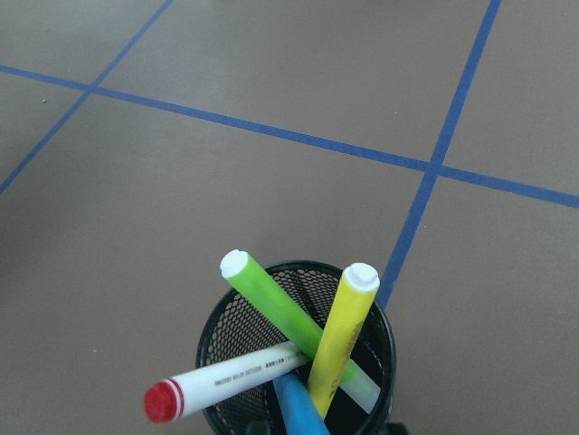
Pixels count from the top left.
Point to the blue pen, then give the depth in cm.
(299,410), 17.0 cm

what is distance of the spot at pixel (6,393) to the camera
31.4 cm

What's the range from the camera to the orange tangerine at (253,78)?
not in view

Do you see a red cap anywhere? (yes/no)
yes

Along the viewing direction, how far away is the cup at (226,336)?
22.5 cm

